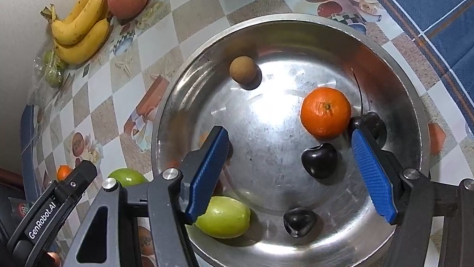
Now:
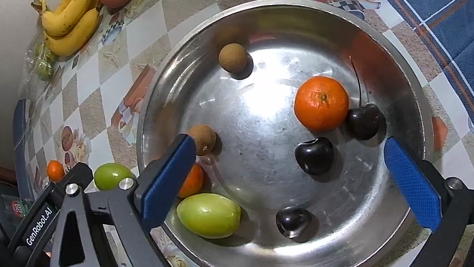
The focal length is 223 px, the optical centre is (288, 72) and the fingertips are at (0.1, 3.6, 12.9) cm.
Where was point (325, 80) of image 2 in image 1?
[329, 91]
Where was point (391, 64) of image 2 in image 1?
[390, 75]
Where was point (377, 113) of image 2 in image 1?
[378, 120]
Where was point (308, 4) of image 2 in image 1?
[313, 19]
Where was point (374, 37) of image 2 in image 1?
[374, 50]
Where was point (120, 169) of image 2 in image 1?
[133, 174]
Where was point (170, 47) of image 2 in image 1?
[182, 59]
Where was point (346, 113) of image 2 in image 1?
[349, 120]
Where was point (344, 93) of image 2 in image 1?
[346, 103]
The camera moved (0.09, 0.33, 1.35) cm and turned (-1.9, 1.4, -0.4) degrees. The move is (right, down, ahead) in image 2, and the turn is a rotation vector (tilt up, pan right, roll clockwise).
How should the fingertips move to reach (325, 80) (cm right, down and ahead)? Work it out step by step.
In image 1: (329, 91)
Lens distortion: small
Without the rotation = (329, 91) rotated by (1.9, -1.4, 0.4) degrees = (323, 84)
Disparity in y = 84 - 80 = 4 px, too small to triangulate
Depth by eye: about 15.2 cm
Right of the camera = (x - centre x) * depth / focal length = (325 - 288) * 15.2 / 223 = 2.5 cm
Down from the camera = (y - centre y) * depth / focal length = (80 - 72) * 15.2 / 223 = 0.5 cm
From the fingertips = (right, down, depth) - fingertips = (2.5, 0.5, 15.2) - (0.1, 3.6, 12.9) = (2.4, -3.1, 2.3) cm
Would closing now pinch that exact spot? no
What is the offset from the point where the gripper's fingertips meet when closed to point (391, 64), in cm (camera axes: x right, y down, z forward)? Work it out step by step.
In image 1: (390, 75)
Lens distortion: small
Without the rotation = (390, 75) rotated by (1.9, -1.4, 0.4) degrees = (383, 68)
Disparity in x = 383 - 391 = -8 px, too small to triangulate
Depth by eye: about 14.8 cm
Right of the camera: about 7.4 cm
Down from the camera: about -0.6 cm
From the fingertips = (right, down, depth) - fingertips = (7.4, -0.6, 14.8) - (0.1, 3.6, 12.9) = (7.3, -4.2, 1.9) cm
Would closing now pinch that exact spot? no
